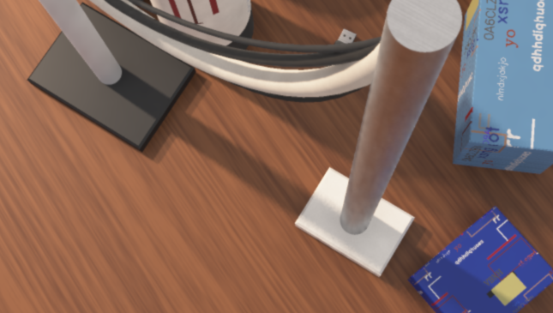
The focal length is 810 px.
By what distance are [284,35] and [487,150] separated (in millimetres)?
200

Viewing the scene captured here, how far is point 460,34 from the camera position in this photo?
69.3cm

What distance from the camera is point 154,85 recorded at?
67.8 centimetres

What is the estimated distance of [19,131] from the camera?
688 mm

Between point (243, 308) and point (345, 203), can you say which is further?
point (243, 308)

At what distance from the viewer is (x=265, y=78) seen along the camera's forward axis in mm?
414

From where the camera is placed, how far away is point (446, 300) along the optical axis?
2.021ft

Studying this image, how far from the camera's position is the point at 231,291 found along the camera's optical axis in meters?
0.650

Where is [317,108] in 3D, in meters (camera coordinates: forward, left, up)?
(0.683, -0.034, 0.040)

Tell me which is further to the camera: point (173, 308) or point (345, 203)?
point (173, 308)

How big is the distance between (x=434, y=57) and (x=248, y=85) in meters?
0.182

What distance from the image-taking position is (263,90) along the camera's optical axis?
421 millimetres

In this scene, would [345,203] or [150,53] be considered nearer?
[345,203]

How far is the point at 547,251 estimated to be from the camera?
0.648 meters

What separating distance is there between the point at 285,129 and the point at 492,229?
0.184m

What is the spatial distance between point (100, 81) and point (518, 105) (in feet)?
1.097

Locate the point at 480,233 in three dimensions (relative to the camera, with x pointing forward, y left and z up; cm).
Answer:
(62.7, -15.6, -5.9)
